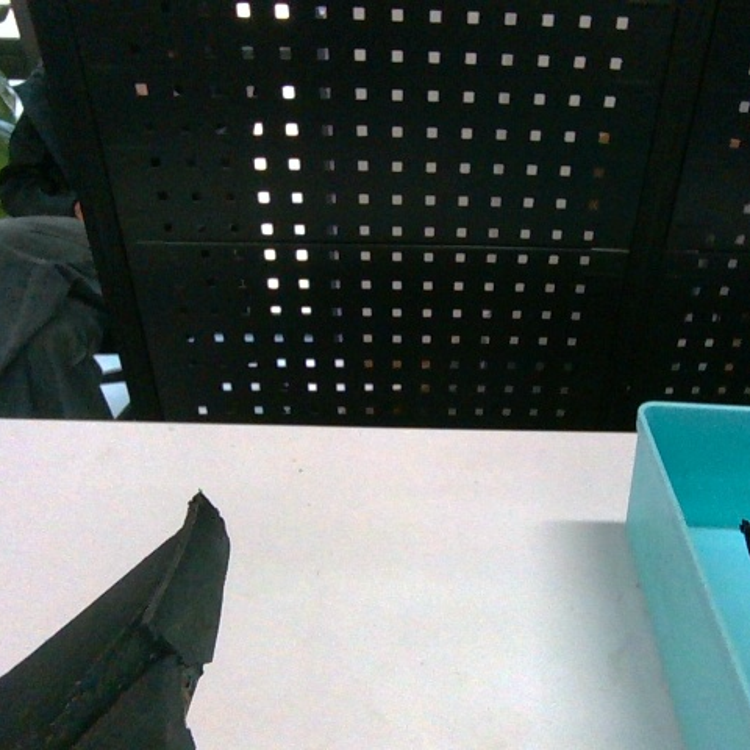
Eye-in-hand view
The lateral shift required before the jaws line up with the ribbed blue crate @ (x=678, y=522) is 0.11 metres to the right.
The forward distance from the fingertips along the gripper's pointing direction to the ribbed blue crate @ (x=678, y=522) is 0.17 metres.
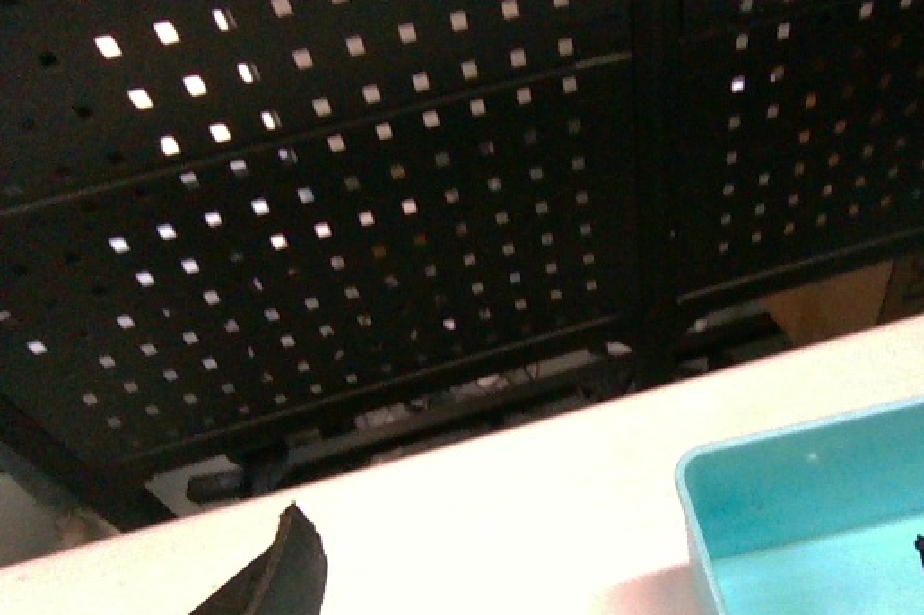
The lateral shift required before the jaws line up with the ribbed blue crate @ (x=833, y=565) is 0.13 metres to the right.
The forward distance from the fingertips along the gripper's pointing direction to the ribbed blue crate @ (x=833, y=565) is 0.19 metres.
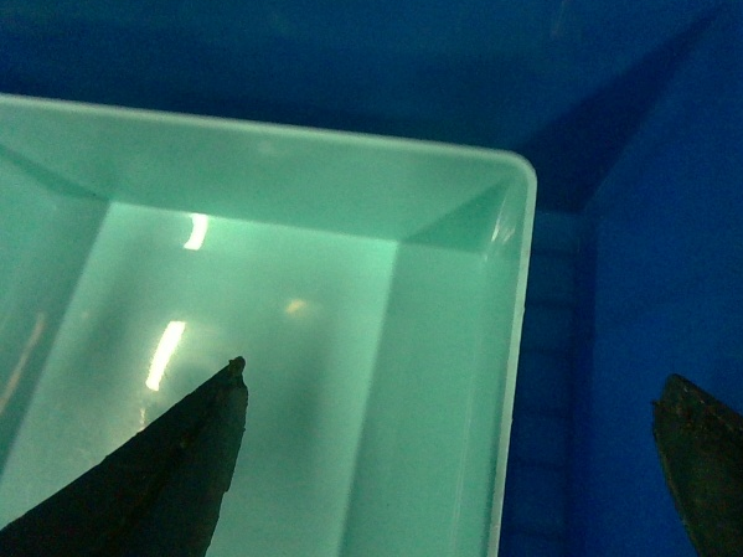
The lateral shift required before the jaws line up with the ribbed blue crate @ (x=638, y=78) is 0.08 metres to the right.
The forward distance from the fingertips along the gripper's pointing direction to the ribbed blue crate @ (x=638, y=78) is 0.13 metres.
